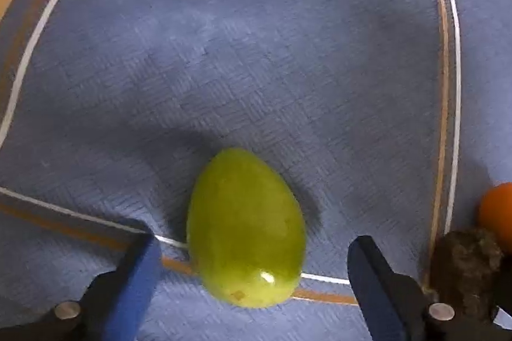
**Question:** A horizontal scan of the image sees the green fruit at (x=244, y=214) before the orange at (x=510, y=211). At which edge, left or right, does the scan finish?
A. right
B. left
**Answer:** A.

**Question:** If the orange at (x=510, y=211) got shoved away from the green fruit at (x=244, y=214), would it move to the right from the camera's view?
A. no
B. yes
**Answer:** B.

